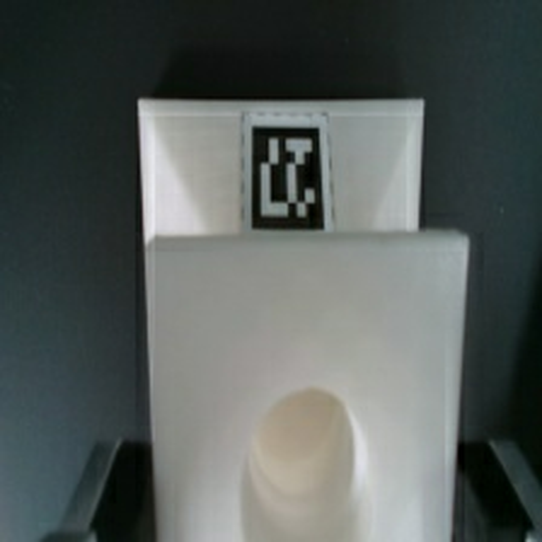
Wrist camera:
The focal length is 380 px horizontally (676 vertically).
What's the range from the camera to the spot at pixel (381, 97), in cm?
12.9 centimeters

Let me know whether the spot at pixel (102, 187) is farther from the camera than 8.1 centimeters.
yes

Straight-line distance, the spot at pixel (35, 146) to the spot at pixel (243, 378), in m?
0.097 meters

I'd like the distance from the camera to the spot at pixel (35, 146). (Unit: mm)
124 millimeters

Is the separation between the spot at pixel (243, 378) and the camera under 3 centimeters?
no

